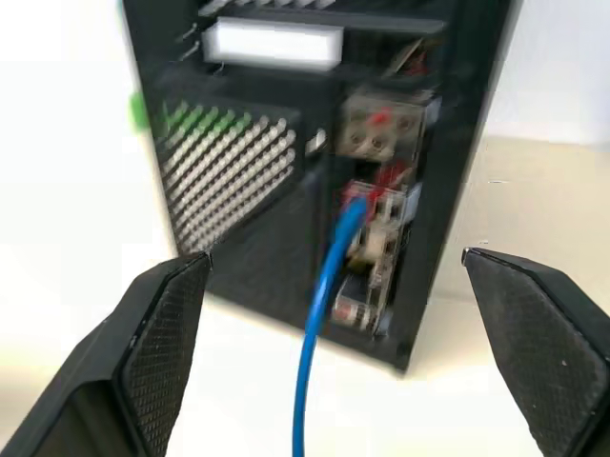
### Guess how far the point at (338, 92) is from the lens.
17.3 cm.

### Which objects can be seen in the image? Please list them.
Computer case, cable, two gripper fingers, green object

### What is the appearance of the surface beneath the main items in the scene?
The surface is pale and brightly lit, with a white to light beige appearance.

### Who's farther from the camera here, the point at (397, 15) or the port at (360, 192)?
The port at (360, 192).

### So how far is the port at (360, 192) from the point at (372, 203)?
0.8 cm.

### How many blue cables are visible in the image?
One blue cable

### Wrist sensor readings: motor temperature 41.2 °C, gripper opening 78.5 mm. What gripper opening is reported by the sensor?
78.5 mm

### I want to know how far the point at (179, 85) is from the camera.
20.1 cm.

